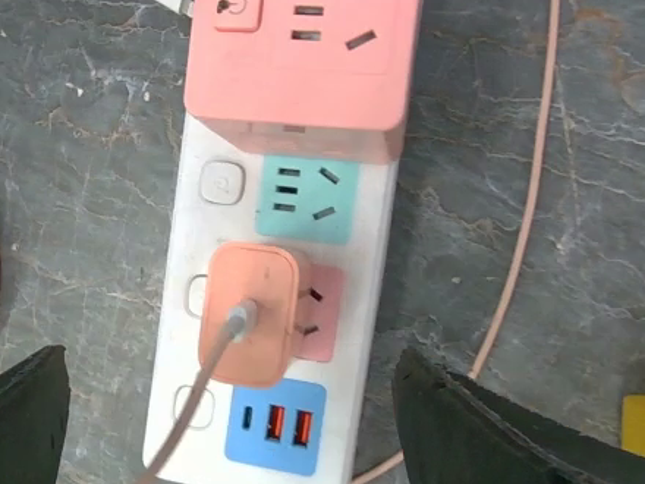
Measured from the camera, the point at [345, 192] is 22.6 cm away.
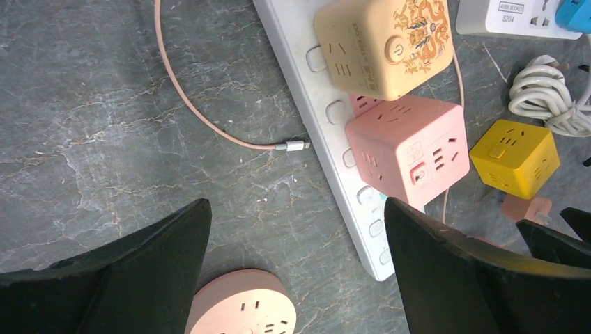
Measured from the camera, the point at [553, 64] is 31.8 cm away.
